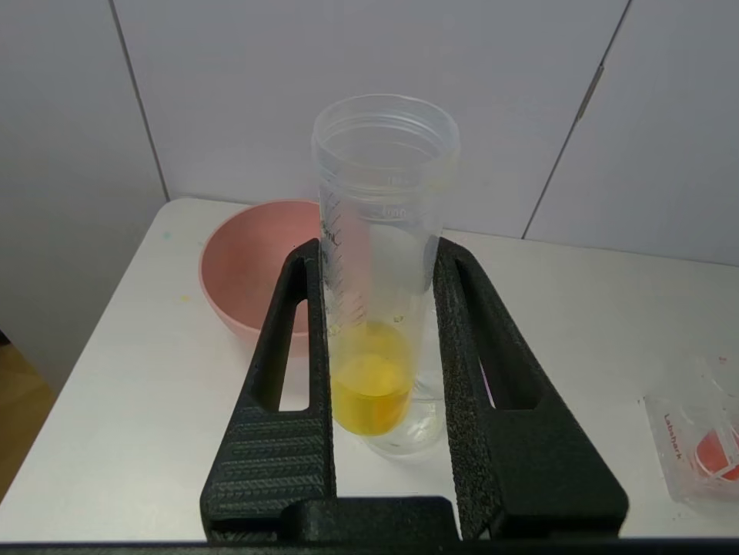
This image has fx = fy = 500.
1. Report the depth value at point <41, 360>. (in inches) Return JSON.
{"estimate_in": 37.0}
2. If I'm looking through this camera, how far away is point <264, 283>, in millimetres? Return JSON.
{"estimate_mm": 473}
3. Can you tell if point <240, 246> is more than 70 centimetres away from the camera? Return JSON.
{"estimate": false}
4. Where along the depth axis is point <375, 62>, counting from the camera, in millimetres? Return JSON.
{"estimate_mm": 410}
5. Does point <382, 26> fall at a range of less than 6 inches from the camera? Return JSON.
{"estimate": false}
